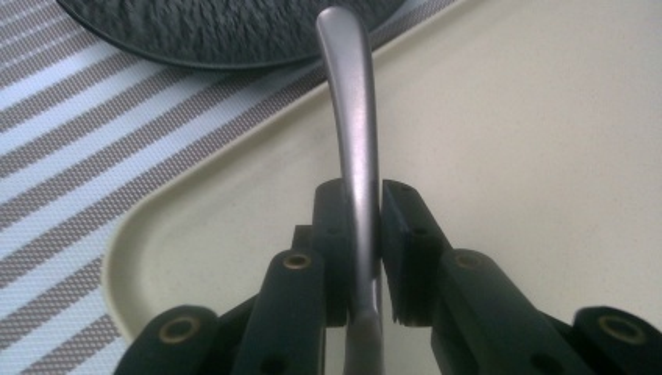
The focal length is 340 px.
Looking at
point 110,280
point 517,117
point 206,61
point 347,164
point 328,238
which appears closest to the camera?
point 328,238

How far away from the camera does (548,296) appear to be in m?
0.156

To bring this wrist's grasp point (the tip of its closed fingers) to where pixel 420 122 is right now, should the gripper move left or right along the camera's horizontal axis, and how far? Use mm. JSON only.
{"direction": "right", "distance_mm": 36}

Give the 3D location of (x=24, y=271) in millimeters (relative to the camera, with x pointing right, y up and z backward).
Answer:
(-130, -35, -143)

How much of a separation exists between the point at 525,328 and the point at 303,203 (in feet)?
0.376

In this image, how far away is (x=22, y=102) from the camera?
0.164 metres

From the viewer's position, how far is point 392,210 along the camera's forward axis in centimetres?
8.6

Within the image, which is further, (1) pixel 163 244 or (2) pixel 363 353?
(1) pixel 163 244

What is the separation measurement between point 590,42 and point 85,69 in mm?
283

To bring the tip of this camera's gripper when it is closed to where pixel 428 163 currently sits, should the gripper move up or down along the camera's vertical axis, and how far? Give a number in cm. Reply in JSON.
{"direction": "up", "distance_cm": 2.0}

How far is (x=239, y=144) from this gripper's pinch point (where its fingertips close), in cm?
6.8

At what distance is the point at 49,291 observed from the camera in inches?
5.57

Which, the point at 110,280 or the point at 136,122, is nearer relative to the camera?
the point at 110,280

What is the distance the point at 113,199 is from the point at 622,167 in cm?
25.8

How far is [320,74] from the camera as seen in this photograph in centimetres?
17.8

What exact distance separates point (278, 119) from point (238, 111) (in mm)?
28

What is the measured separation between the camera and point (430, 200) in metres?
0.164

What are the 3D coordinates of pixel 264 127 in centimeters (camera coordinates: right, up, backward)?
(-3.0, 2.7, -15.4)

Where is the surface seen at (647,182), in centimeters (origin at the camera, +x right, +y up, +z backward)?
(16.9, 0.3, -18.0)

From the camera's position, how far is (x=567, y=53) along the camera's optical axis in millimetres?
196

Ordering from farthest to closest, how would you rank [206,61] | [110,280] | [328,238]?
1. [206,61]
2. [110,280]
3. [328,238]

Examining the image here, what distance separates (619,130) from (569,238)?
2.91 inches

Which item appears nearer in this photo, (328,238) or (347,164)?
(328,238)

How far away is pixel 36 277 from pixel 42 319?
18 millimetres

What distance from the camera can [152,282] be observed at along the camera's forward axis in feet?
0.468

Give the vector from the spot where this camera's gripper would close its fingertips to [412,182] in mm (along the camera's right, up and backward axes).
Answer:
(30, 10, -51)

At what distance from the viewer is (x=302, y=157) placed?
0.163 metres
